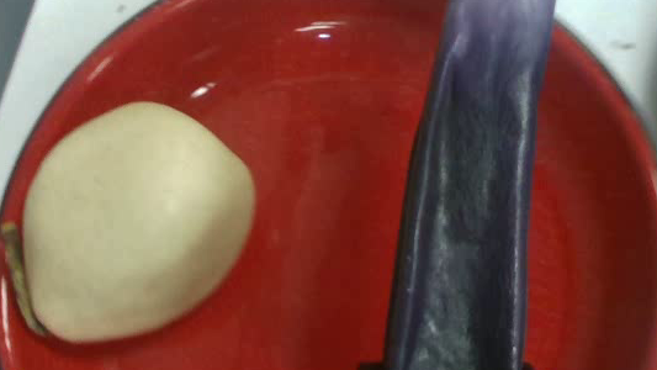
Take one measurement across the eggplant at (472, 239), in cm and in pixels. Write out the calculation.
Real span: about 3.0 cm
Edges: (400, 233), (527, 244)
Apparent span = sqrt((527 - 400)^2 + (244 - 233)^2) = 127 px
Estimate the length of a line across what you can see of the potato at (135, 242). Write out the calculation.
Real span: about 7.3 cm
Edges: (45, 157), (200, 303)
Apparent span = sqrt((200 - 45)^2 + (303 - 157)^2) = 213 px
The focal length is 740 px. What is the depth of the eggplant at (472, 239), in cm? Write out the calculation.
Distance from the camera = focal length * real span / apparent span = 740 * 3.0 / 127 = 17.5 cm
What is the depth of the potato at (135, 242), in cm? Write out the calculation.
Distance from the camera = focal length * real span / apparent span = 740 * 7.3 / 213 = 25.4 cm
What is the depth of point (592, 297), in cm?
28.2
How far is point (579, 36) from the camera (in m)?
0.309
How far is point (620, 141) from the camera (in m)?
0.279
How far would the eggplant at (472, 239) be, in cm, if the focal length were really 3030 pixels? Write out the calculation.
Distance from the camera = focal length * real span / apparent span = 3030 * 3.0 / 127 = 71.6 cm
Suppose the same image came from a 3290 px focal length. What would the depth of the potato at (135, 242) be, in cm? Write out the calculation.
Distance from the camera = focal length * real span / apparent span = 3290 * 7.3 / 213 = 112.8 cm
